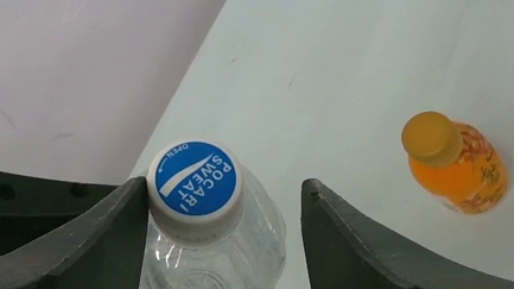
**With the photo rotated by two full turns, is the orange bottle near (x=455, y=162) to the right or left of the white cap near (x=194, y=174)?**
right

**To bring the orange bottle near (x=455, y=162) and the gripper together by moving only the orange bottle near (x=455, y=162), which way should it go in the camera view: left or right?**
left

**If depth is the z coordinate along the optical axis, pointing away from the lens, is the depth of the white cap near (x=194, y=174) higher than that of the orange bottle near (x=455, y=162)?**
no

